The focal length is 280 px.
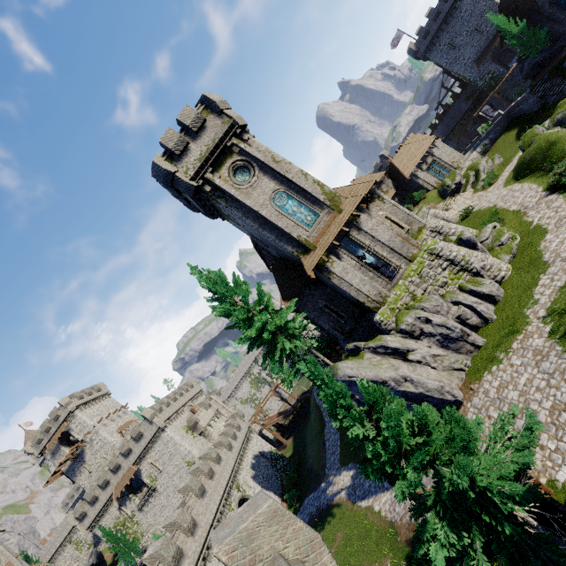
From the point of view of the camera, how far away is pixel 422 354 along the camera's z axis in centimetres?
1752

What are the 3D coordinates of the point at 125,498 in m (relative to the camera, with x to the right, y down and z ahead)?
(-25.43, 34.69, 45.59)

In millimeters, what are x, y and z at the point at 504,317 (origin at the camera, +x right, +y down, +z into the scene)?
(12892, 1981, 16469)

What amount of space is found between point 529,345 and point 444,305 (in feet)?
16.2

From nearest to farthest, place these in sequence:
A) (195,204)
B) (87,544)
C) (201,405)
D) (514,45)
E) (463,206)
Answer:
1. (195,204)
2. (463,206)
3. (514,45)
4. (201,405)
5. (87,544)

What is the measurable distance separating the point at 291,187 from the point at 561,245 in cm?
1679

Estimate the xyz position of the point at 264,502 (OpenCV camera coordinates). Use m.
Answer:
(-0.36, 4.42, 5.70)

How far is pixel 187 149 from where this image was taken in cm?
2145

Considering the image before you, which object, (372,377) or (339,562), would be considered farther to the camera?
(339,562)

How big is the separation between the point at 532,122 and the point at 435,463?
41.8 meters

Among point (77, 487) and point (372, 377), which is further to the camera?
point (77, 487)

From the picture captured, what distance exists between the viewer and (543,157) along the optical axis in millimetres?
21953

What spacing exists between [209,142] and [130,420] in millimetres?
60462

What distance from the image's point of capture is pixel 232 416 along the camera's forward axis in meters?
47.1

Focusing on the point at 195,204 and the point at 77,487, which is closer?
the point at 195,204

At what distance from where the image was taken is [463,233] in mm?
19828

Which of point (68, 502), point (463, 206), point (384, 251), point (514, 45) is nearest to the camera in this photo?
point (384, 251)

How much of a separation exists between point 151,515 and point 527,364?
185ft

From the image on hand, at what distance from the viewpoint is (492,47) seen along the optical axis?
48.0 meters

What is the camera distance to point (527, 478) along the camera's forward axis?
1031 centimetres

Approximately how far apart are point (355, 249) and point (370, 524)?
28941 millimetres

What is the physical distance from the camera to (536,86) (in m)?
33.4

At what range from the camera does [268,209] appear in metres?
21.3
